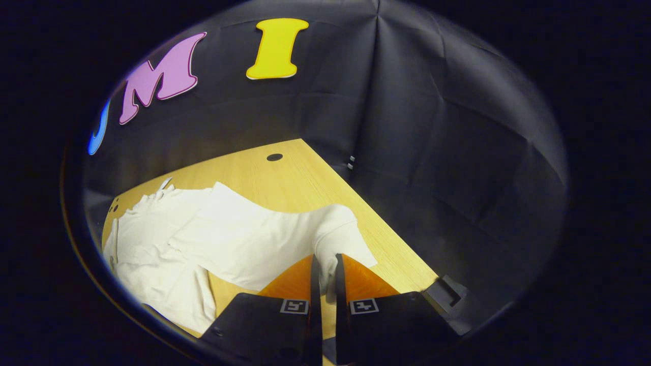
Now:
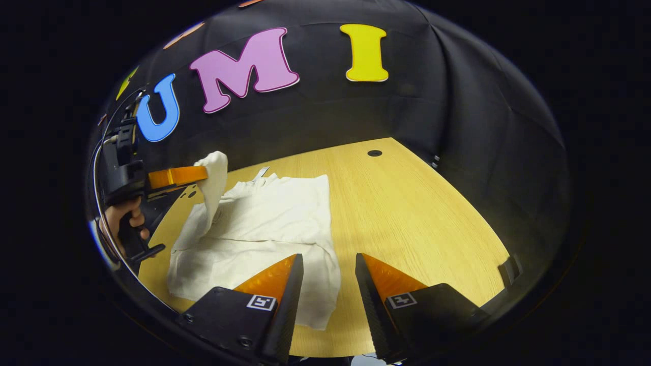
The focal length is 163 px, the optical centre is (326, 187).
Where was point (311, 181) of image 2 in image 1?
[200, 192]
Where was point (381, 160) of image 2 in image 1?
[278, 165]
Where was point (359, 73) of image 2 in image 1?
[261, 70]
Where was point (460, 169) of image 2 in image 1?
[378, 169]
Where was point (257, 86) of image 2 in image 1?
[159, 94]
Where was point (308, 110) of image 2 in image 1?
[206, 114]
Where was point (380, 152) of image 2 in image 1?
[281, 156]
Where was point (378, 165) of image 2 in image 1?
[272, 170]
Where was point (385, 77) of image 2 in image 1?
[293, 72]
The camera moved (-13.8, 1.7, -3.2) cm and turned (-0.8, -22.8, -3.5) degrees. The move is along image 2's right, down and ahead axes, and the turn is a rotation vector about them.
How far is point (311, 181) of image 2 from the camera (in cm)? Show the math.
Match in image 1: (200, 192)
Lens distortion: too large to triangulate
Depth ≈ 47.7 cm
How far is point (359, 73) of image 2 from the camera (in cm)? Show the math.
Match in image 1: (261, 70)
Lens distortion: too large to triangulate
Depth ≈ 43.0 cm
